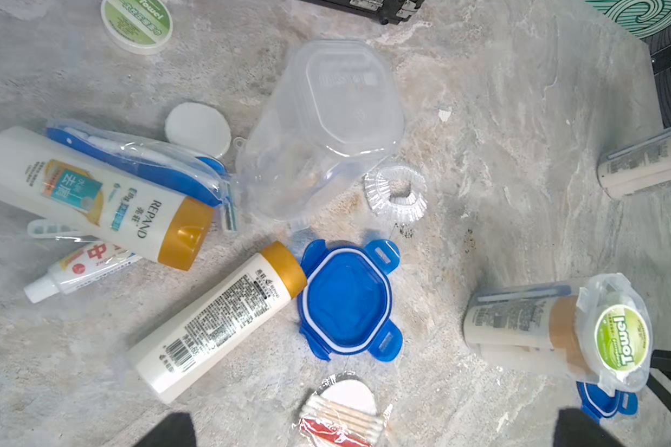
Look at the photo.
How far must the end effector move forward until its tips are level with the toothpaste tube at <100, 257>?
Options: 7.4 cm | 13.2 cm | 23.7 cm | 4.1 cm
13.2 cm

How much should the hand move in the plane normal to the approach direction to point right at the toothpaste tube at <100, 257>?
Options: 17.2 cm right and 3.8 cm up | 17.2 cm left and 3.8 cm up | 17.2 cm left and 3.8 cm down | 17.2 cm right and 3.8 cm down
17.2 cm left and 3.8 cm down

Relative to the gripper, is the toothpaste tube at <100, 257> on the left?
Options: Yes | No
Yes

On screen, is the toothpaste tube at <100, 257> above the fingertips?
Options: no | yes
yes

